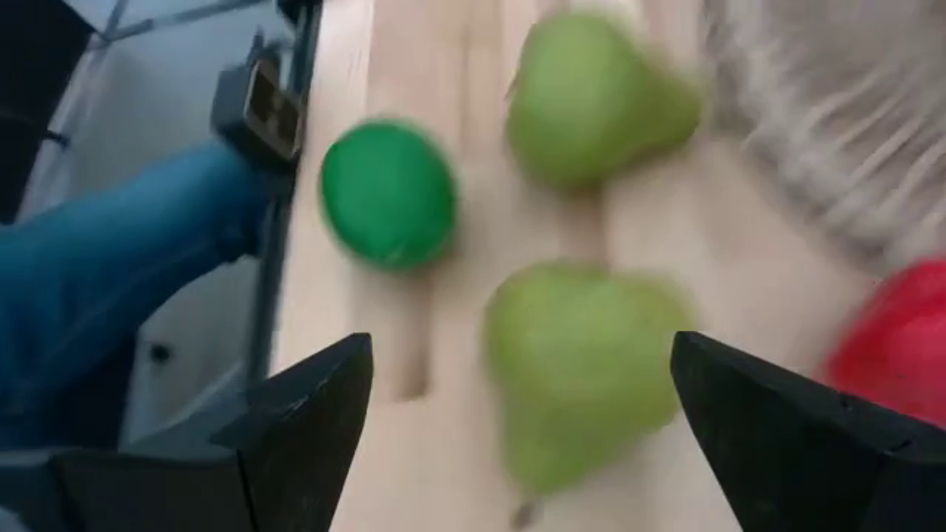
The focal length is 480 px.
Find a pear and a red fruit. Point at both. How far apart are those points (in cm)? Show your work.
Pear: at (583, 322), depth ~ 15.5 cm
Red fruit: at (889, 361), depth ~ 14.7 cm
Gap across the image ~ 9.4 cm
Depth gap = 15.5 - 14.7 = 0.8 cm
Straight-line distance = sqrt(gap across the image**2 + depth gap**2) = sqrt(9.4**2 + 0.8**2) = 9.4 cm
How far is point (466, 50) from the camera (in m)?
0.306
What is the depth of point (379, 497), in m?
0.216
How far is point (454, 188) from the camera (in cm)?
22.8
